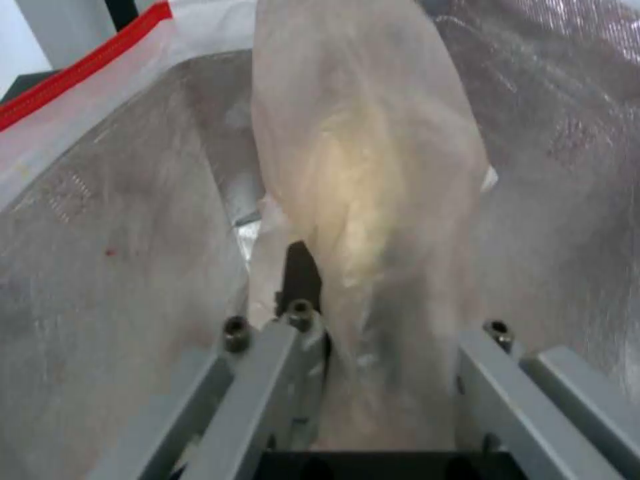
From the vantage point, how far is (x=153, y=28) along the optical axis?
0.630 feet

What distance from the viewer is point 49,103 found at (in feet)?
0.540

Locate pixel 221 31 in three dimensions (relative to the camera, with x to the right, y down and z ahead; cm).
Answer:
(-6.7, -10.5, 21.5)

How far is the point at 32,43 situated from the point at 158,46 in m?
0.599

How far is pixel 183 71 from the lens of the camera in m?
0.213

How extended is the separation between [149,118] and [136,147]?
0.65 inches

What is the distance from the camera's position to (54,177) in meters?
0.178

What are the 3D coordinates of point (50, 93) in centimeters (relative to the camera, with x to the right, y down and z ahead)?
(-13.6, -5.6, 16.2)

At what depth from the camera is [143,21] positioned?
0.184 m

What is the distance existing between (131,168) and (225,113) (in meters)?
0.071

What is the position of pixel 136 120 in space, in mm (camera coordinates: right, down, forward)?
(-117, -58, 203)

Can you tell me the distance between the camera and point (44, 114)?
16.5cm

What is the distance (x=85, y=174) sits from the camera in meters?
0.190

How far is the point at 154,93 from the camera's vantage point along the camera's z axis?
0.673ft

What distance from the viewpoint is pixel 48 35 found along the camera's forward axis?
0.600m
